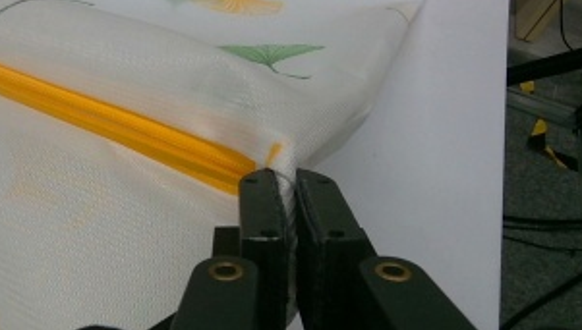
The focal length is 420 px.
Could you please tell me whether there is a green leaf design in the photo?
Yes, there is.
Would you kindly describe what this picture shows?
A black two-fingered gripper is pinching the edge of a white mesh bag with a yellow zipper and a leaf print, which lies on a white surface.
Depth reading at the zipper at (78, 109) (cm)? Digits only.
17.0
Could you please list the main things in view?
White mesh bag, yellow zipper, black gripper, white tabletop, cables
